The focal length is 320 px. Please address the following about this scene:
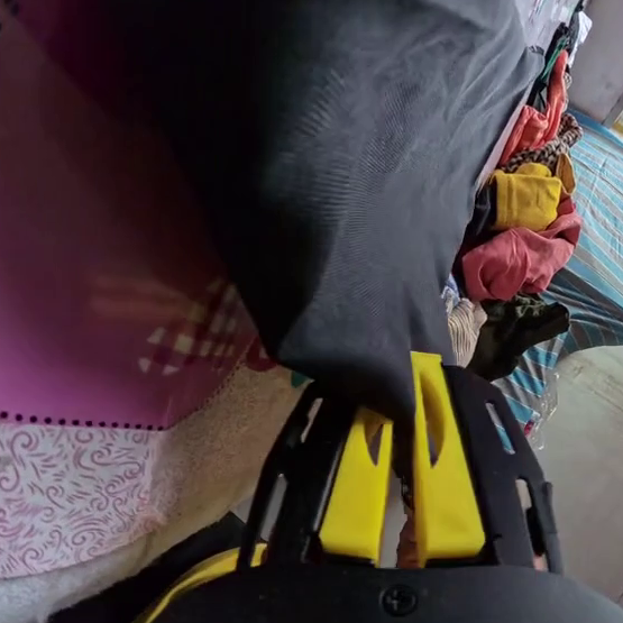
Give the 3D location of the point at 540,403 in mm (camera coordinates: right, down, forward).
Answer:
(1119, 432, 1227)

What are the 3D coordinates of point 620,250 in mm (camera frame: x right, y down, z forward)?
(1644, -425, 1172)

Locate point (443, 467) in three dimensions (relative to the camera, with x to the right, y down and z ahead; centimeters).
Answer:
(3.2, 3.9, 6.8)

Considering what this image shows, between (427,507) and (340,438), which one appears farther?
(340,438)

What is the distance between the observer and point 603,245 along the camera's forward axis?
47.03 inches

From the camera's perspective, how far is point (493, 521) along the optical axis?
0.166ft

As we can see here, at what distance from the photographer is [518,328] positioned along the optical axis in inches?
43.20

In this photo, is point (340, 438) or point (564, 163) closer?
point (340, 438)

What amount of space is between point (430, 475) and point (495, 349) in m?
1.318

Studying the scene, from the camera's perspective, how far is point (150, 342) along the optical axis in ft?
0.291

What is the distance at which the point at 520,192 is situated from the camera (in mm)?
741

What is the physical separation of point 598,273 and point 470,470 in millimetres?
1812

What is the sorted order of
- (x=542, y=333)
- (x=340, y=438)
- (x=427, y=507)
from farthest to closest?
1. (x=542, y=333)
2. (x=340, y=438)
3. (x=427, y=507)

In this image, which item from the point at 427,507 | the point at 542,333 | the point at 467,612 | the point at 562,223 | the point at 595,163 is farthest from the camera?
the point at 595,163

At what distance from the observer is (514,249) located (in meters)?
0.756

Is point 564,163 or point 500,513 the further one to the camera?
point 564,163

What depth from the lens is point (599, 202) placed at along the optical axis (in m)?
1.251

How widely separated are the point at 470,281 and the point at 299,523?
35.13 inches

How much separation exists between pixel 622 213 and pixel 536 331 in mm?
1151

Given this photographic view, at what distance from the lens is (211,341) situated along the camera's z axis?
0.364 feet

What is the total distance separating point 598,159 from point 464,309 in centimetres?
175.6

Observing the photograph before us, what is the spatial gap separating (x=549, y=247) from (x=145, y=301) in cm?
104.9

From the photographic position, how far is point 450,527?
0.053m
